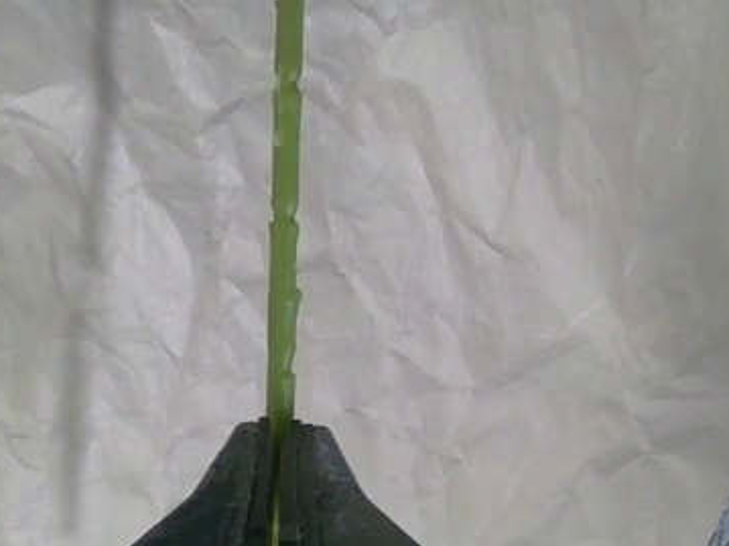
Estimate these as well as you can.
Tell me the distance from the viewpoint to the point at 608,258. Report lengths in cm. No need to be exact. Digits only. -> 31
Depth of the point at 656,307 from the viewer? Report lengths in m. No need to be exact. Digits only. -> 0.33
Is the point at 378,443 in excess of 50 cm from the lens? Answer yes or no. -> no
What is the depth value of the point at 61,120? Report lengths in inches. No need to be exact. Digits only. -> 7
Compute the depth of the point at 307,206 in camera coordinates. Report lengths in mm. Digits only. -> 232
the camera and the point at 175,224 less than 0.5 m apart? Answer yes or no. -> yes
